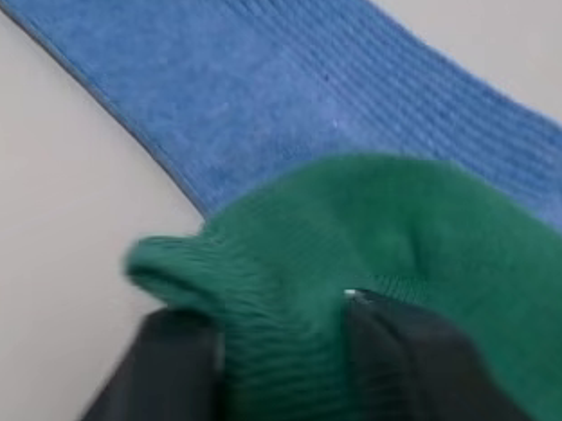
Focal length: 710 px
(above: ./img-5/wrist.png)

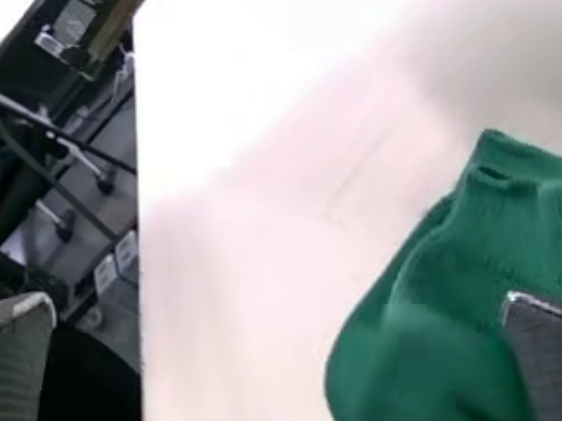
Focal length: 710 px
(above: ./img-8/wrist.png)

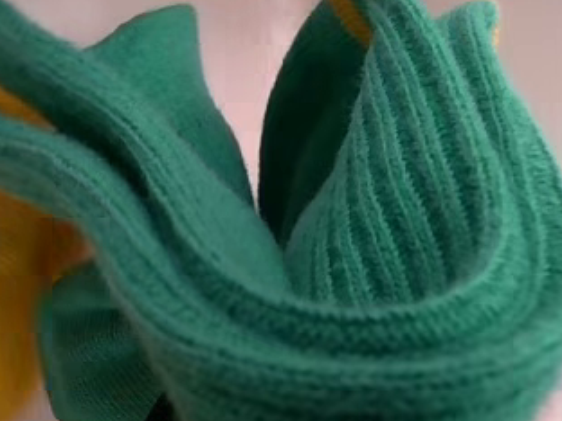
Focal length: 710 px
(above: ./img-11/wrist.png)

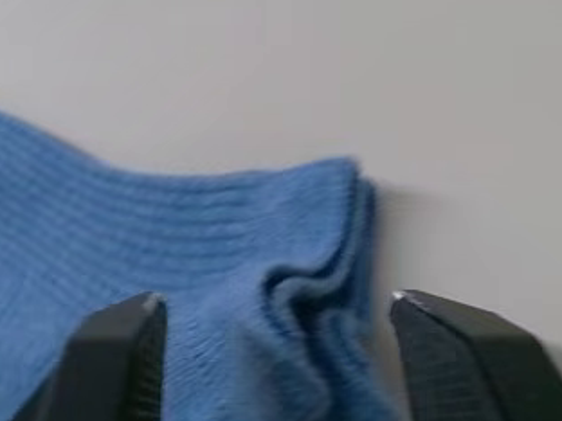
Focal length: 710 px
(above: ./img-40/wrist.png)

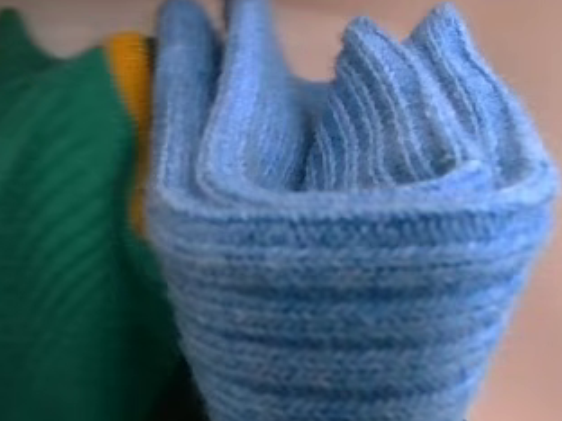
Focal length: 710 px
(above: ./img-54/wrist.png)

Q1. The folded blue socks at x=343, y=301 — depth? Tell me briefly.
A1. Roughly 5.1 cm.

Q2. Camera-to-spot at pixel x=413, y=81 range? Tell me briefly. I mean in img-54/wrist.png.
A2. Somewhere near 7.3 cm.

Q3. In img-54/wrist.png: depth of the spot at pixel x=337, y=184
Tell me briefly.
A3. Approximately 6.7 cm.

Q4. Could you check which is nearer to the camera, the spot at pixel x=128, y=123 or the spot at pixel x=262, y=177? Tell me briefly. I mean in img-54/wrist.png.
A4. The spot at pixel x=262, y=177 is closer.

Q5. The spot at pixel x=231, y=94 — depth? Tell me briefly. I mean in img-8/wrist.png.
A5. About 38.2 cm.

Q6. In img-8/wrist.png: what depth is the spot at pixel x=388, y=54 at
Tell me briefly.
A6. Around 29.5 cm.

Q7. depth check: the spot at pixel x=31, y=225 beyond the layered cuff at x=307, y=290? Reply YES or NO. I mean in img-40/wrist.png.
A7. YES

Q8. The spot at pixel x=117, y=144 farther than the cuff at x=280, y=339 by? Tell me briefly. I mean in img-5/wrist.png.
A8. About 4.4 cm further away.

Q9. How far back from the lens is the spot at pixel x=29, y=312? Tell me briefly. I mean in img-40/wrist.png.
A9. The depth is 16.7 cm.

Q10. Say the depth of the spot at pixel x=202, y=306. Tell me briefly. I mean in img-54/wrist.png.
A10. Its depth is about 5.3 cm.

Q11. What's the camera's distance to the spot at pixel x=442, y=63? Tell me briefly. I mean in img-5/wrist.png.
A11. 16.4 cm.

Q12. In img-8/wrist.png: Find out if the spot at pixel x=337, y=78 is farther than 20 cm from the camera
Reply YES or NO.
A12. YES

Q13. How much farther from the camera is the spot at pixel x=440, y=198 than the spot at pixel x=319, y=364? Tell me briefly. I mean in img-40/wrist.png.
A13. About 2.7 cm further away.

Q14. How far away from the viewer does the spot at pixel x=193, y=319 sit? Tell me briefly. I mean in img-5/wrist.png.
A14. 8.1 cm.

